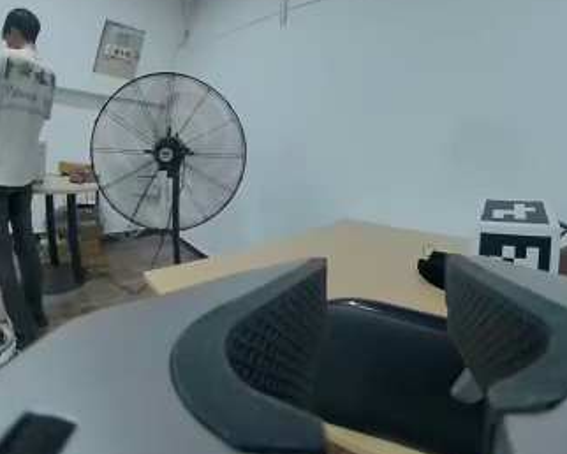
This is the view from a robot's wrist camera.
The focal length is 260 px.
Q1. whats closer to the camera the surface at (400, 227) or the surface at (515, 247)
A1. The surface at (515, 247).

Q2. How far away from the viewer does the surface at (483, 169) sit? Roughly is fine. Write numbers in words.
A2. Ninety-five centimetres.

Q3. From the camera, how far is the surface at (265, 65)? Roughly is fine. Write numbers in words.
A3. One hundred eighty-seven centimetres.

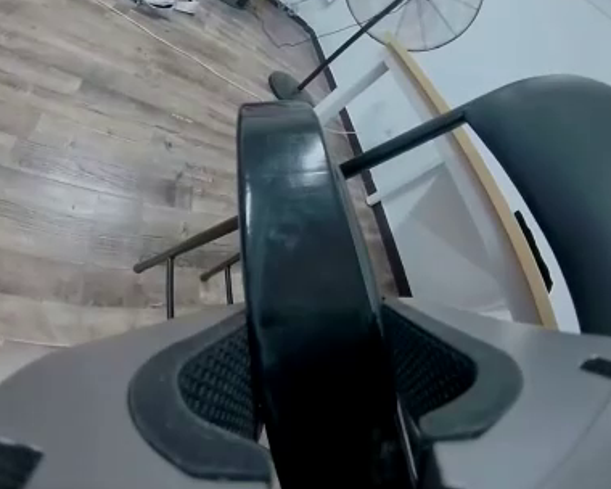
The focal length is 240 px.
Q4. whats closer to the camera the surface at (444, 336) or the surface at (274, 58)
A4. The surface at (444, 336).

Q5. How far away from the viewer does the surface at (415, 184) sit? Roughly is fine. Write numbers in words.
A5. One hundred forty-nine centimetres.

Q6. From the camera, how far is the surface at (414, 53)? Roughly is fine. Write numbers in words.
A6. One hundred forty-eight centimetres.

